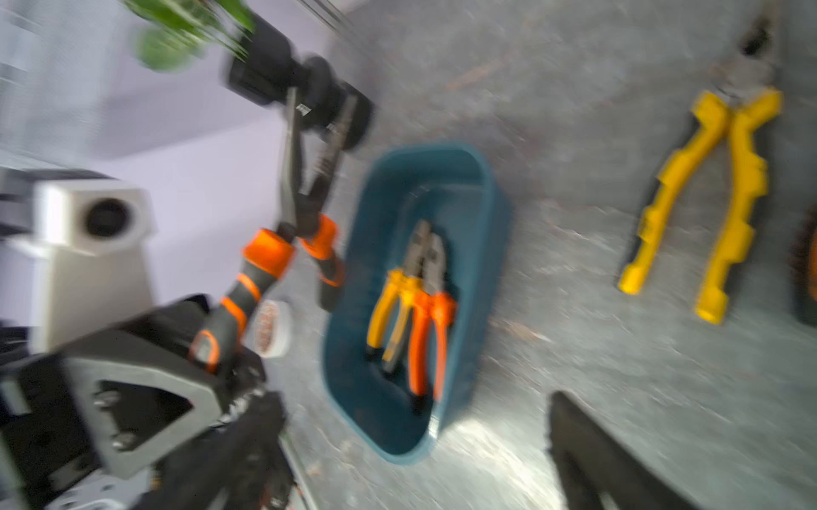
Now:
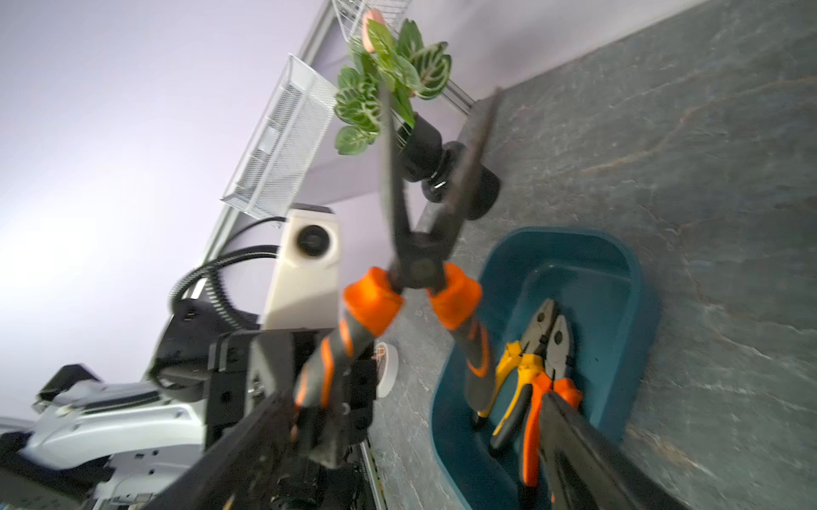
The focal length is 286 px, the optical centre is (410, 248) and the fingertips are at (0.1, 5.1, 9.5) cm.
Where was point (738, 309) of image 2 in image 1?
[566, 201]
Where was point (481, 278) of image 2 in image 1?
[359, 211]
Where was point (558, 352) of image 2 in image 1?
[434, 270]
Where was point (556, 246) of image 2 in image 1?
[427, 167]
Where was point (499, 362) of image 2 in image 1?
[382, 291]
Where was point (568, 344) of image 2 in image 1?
[443, 261]
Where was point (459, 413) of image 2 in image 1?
[351, 349]
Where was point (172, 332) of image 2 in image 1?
out of view
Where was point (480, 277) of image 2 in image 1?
[357, 210]
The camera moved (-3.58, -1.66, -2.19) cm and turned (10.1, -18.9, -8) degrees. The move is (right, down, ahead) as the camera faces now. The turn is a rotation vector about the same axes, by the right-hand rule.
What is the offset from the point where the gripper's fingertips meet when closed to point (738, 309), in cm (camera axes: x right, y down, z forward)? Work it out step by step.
Same point in image 1: (566, 201)
Lens distortion: small, but non-square pixels can throw off triangulation
Estimated depth ≈ 20.2 cm
Right of the camera ≈ 23.3 cm
Down from the camera ≈ 4.1 cm
Offset = (right, down, depth) - fingertips = (23.3, 4.1, 20.2) - (0.1, 5.1, 9.5) = (23.2, -1.0, 10.7) cm
Between the fingers? no
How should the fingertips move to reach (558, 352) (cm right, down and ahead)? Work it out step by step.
Same point in image 1: (434, 270)
Lens distortion: small
With the camera's turn undone = (434, 270) rotated by (-10.1, 18.9, 8) degrees = (530, 337)
Disparity in x = 530 - 558 = -28 px
Pixels from centre = 530 - 410 = 120 px
Depth = (focal length * move right - pixels from centre * move ahead) / disparity = (286 * (-3.58) - 120 * (-2.19)) / (-28) = (-1023.88 - (-262.8)) / (-28) = -761.08 / (-28) = 27.2 cm
Right of the camera ≈ 14.0 cm
Down from the camera ≈ 9.4 cm
Offset = (right, down, depth) - fingertips = (14.0, 9.4, 27.2) - (0.1, 5.1, 9.5) = (13.9, 4.3, 17.7) cm
Between the fingers? no
